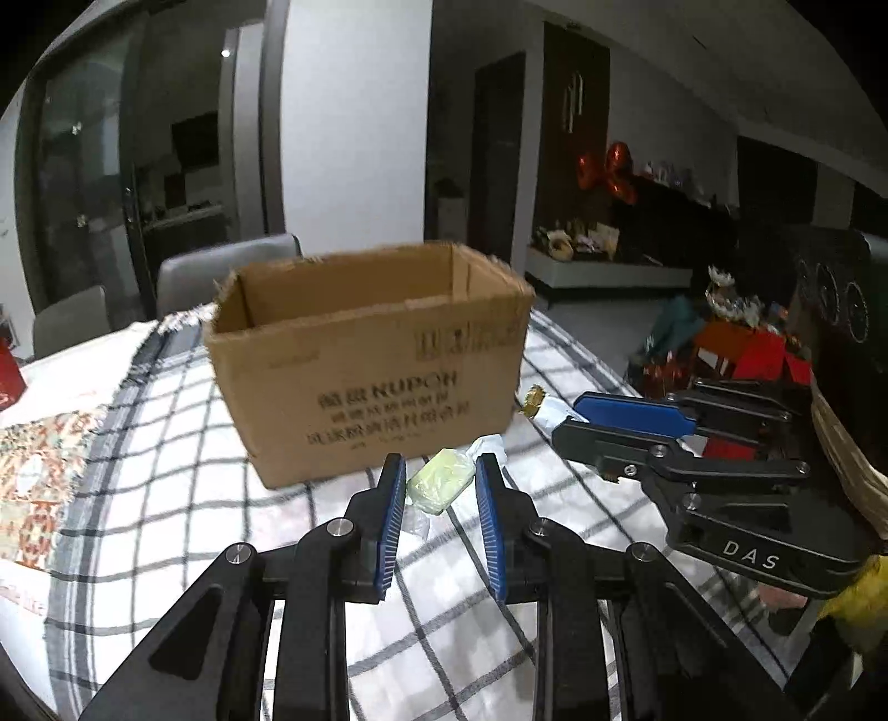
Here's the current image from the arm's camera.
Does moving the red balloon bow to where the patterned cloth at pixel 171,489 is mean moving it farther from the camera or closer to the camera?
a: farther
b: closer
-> b
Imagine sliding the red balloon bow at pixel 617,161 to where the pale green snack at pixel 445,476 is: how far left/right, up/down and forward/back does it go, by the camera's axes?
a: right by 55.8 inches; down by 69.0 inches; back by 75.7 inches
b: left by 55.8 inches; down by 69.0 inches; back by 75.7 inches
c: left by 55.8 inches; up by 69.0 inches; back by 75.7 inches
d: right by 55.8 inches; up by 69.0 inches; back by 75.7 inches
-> b
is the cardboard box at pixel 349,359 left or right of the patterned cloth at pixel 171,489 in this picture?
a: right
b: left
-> a
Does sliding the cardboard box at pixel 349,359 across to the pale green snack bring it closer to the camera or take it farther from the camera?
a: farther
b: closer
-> b
